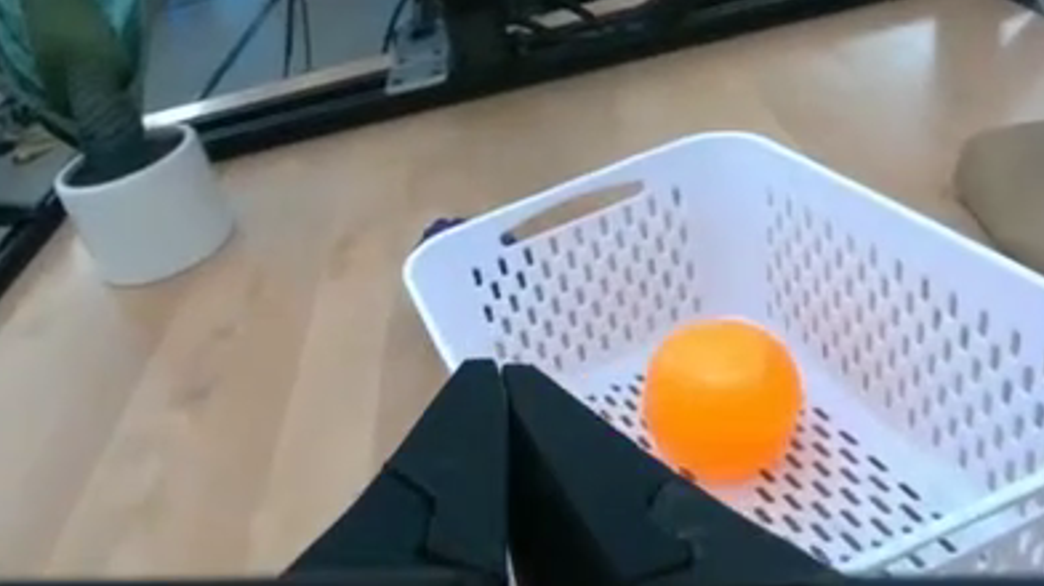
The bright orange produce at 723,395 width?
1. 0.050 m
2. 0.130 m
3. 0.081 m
1
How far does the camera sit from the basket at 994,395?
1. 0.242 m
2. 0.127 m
1
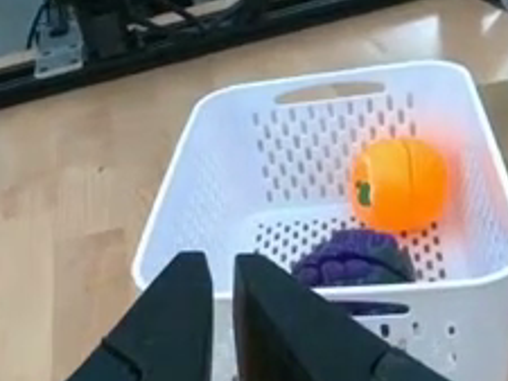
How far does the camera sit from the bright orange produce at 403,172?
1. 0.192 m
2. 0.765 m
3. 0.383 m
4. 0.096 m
3
